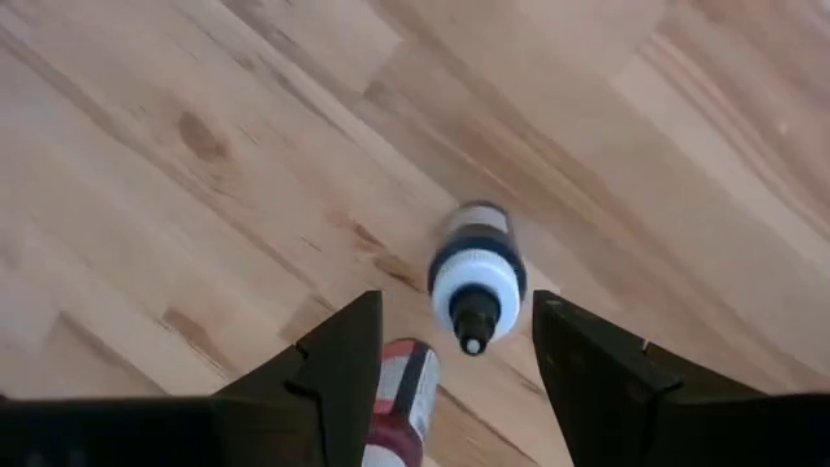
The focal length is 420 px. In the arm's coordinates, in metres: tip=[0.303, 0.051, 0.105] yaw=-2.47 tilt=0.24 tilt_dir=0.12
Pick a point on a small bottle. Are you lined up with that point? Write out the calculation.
Small bottle: at (476, 266)
Spot straight below the gripper: (471, 280)
Error right in the picture: about 0.002 m
Error up in the picture: about 0.004 m
Picture right, in the arm's axes = (cos(yaw), sin(yaw)) = (cos(-2.47), sin(-2.47)) = (-0.783, -0.622)
Picture up, in the arm's axes = (-sin(yaw), cos(yaw)) = (0.622, -0.783)
Move = error right * picture right + error up * picture up = 0.002 * (-0.783, -0.622) + 0.004 * (0.622, -0.783) = (0.001, -0.004) m
New position = tip + move = (0.303, 0.051) + (0.001, -0.004) = (0.304, 0.047) m
Distance to move = sqrt(0.001^2 + (-0.004)^2) = 0.004 m
Lined up (within 0.02 m)? 0.004 < 0.02, so yes
